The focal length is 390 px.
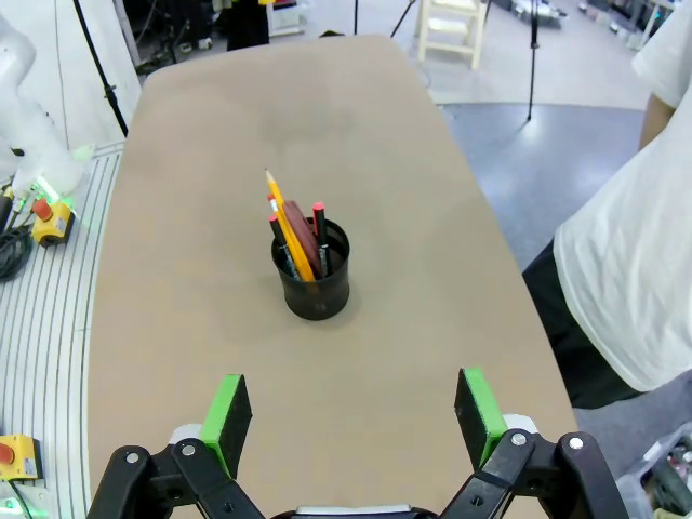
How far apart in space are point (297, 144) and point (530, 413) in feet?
1.75

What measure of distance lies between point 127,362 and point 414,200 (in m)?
0.46

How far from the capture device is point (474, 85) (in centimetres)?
233.6

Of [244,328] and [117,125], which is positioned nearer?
[244,328]

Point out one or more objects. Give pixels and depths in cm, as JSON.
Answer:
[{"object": "pen holder", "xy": [311, 288], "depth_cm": 40.2}]

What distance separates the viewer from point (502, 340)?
17.97 inches

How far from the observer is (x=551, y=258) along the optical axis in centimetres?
64.8

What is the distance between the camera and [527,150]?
202.8cm

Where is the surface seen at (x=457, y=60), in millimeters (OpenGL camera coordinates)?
(814, 1521, -2501)

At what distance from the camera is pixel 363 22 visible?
2.71 m

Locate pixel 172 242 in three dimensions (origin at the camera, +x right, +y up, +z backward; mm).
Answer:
(-252, 38, -532)

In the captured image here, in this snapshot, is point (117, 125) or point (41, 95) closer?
point (41, 95)

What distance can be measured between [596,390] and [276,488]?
1.952 feet

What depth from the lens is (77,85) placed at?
1.34 m

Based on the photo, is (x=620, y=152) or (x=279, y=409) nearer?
(x=279, y=409)

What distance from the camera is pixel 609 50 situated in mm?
2987

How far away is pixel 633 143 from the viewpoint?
2.17 meters

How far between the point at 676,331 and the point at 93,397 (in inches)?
31.13
